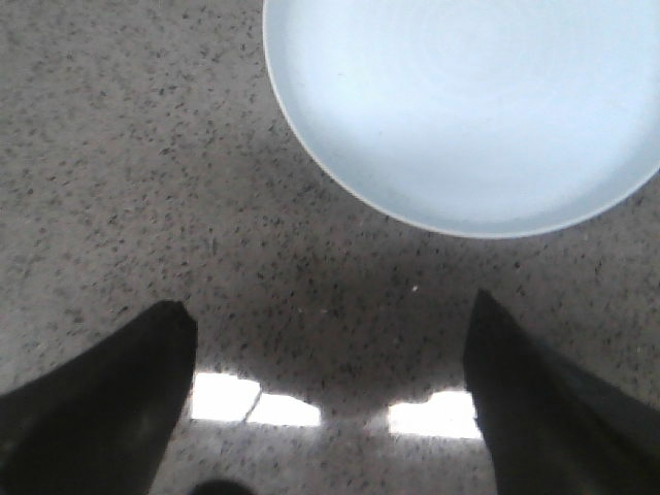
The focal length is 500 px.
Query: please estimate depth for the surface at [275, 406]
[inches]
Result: 8.2 in
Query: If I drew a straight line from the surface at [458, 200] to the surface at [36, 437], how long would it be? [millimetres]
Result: 184 mm
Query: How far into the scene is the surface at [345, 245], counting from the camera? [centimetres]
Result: 21.9 cm
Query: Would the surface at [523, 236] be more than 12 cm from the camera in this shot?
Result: Yes
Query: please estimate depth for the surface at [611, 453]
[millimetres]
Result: 66 mm
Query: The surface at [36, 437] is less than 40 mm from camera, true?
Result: No
